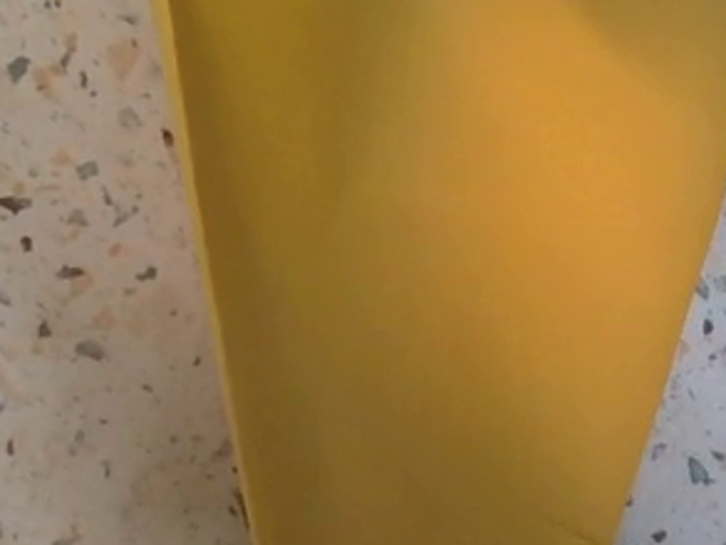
- between the spot at pixel (162, 447) and the spot at pixel (586, 115) which is further from camera
Use a full sentence.
- Ranking the spot at pixel (162, 447) and the spot at pixel (586, 115) by depth, the farther comes out as the spot at pixel (586, 115).
- Find the real distance, not the image one, between the spot at pixel (586, 115) and the spot at pixel (112, 405). Use a full sentence.
- In the real scene, the spot at pixel (586, 115) and the spot at pixel (112, 405) are separated by 7.8 centimeters, point to point.
- Tell me if the spot at pixel (112, 405) is farther away than the spot at pixel (603, 125).
- no
- Tell me the distance between the camera and the spot at pixel (695, 95). Use a full sentence.
- The estimated depth of the spot at pixel (695, 95) from the camera is 15.1 centimeters.
